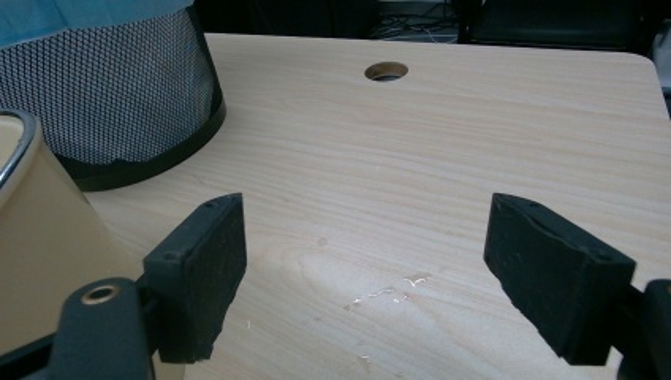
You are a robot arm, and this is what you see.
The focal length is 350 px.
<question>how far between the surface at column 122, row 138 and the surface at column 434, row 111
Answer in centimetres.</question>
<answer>About 27.7 cm apart.</answer>
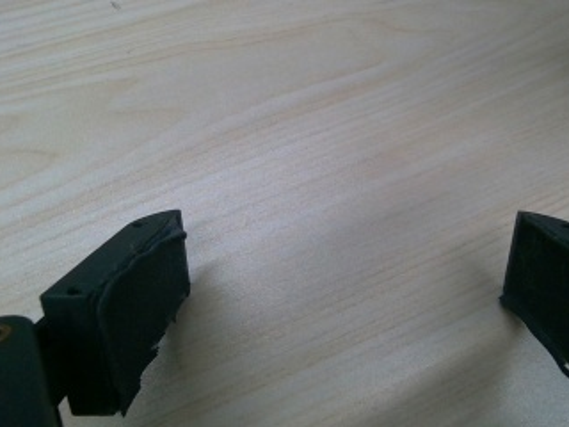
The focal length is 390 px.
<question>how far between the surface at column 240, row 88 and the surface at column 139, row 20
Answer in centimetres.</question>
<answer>About 5.8 cm apart.</answer>
